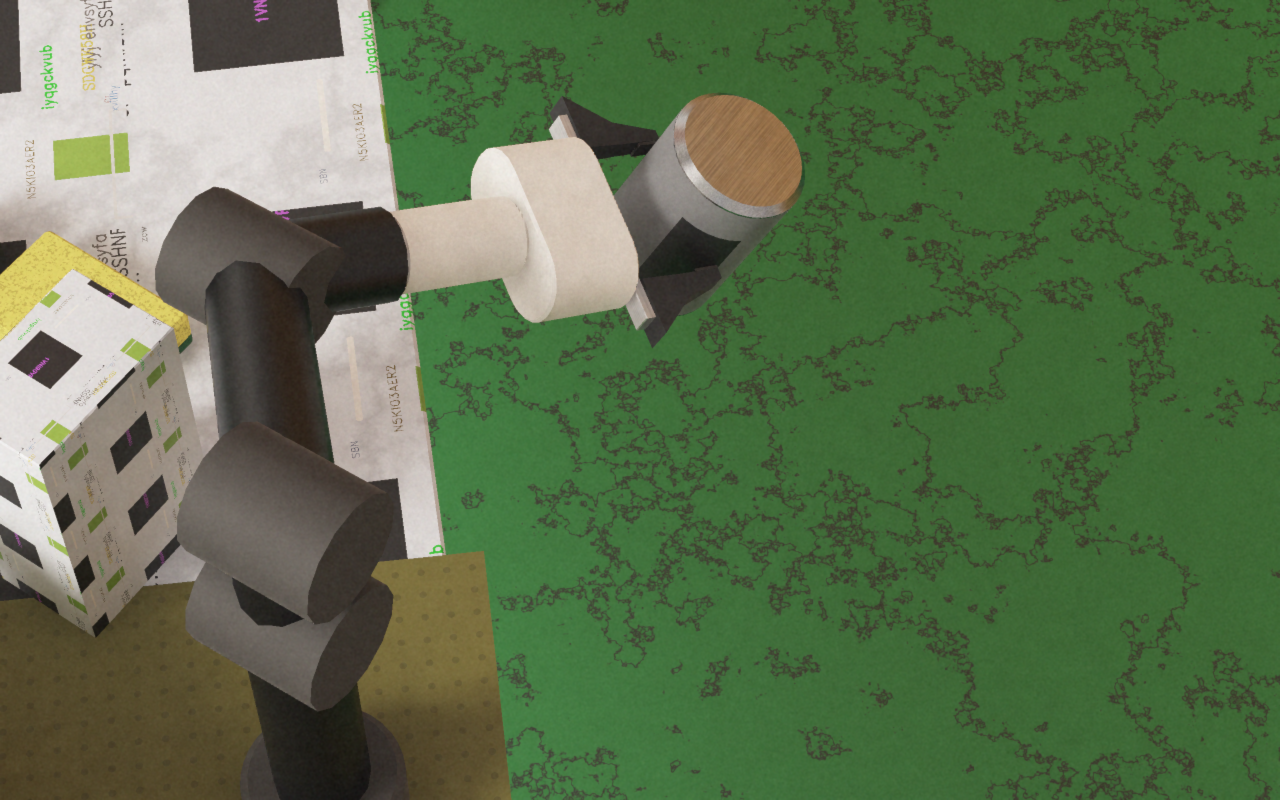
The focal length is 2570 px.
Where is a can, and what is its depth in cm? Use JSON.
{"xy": [710, 188], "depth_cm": 127.2}
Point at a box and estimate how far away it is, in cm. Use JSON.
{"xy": [91, 450], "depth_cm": 122.1}
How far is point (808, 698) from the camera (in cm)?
212.8
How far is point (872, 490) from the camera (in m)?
2.244
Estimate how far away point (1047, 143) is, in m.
2.470
